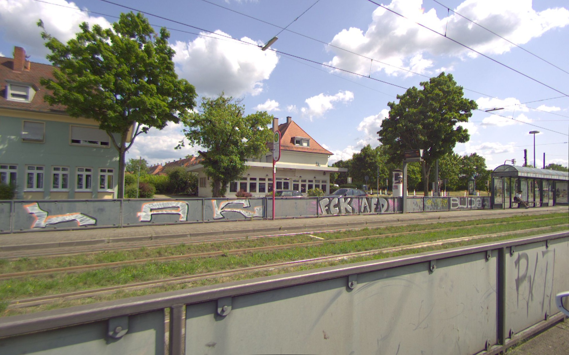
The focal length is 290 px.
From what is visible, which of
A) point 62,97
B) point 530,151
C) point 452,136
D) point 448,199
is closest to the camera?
point 62,97

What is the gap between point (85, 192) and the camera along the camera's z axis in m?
21.6

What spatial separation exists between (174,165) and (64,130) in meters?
18.0

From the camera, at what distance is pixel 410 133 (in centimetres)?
3155

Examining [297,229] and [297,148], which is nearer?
[297,229]

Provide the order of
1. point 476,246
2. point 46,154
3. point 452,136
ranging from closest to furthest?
point 476,246 → point 46,154 → point 452,136

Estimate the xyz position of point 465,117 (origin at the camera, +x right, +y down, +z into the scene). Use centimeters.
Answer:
(1978, -665, 3235)

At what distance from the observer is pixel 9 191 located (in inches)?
678

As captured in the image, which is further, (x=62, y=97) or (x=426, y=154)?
(x=426, y=154)

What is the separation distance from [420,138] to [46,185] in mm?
33878

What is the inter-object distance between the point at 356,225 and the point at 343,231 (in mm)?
1151

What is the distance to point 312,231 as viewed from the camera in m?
9.60

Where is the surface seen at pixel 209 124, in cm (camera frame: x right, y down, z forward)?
(-607, -420, 2307)

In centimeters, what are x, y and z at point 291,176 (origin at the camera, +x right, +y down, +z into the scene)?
(56, -36, 3255)

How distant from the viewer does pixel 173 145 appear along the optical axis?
24.1m

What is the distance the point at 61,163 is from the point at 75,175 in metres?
1.14

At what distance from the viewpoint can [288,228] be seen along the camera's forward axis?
1008 cm

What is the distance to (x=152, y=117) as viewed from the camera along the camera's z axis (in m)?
17.4

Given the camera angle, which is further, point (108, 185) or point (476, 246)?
point (108, 185)

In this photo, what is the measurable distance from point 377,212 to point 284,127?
3138 cm

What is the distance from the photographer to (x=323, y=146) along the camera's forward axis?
45148mm

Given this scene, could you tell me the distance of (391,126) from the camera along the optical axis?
99.4 feet

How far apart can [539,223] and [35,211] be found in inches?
705
